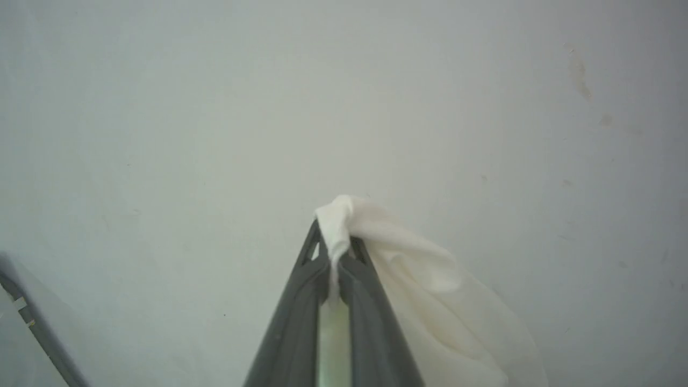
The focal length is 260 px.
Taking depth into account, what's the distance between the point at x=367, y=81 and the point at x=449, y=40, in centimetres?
11.9
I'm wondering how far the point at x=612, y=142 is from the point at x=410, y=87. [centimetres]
28.3
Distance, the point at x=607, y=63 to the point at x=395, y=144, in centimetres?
28.7
